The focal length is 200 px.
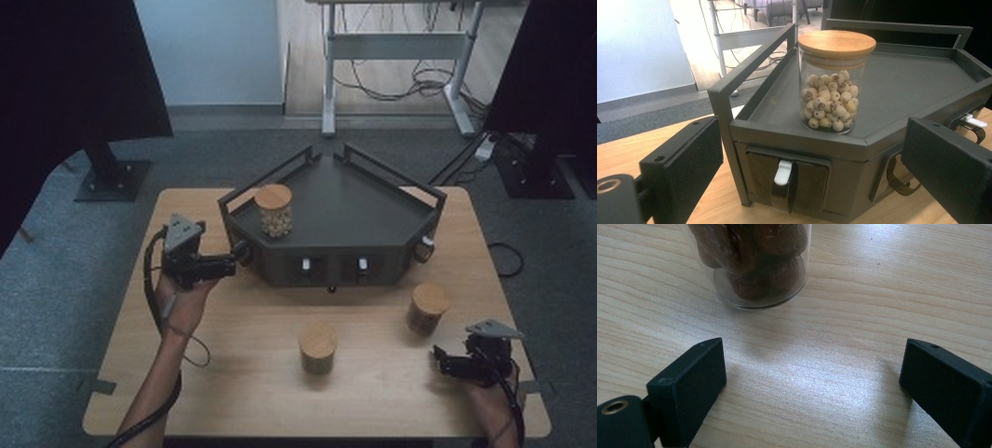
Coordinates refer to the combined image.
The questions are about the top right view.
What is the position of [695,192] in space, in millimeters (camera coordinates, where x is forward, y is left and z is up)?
(73, 36, -30)

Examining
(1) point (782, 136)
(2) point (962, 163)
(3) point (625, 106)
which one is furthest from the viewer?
(3) point (625, 106)

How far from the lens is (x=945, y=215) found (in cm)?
26.9

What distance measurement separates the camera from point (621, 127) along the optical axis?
1.292m

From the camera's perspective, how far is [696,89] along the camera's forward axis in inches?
64.41

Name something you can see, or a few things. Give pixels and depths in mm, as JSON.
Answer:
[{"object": "wooden lid", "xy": [836, 43], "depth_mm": 167}]

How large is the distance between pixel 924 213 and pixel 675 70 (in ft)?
5.517

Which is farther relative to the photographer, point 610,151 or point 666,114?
point 666,114

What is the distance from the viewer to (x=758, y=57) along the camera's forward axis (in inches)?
9.10

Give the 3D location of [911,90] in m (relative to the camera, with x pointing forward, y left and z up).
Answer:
(0.276, -0.163, 0.028)

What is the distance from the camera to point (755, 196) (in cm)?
25.1

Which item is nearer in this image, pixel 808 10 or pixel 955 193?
pixel 955 193

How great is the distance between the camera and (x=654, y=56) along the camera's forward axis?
138.0 cm

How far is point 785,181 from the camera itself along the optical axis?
0.178 m

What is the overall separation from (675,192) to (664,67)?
1.685 m

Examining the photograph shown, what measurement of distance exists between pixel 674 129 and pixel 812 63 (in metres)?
0.338

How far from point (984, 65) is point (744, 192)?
1.267ft

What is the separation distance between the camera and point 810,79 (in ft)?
0.579
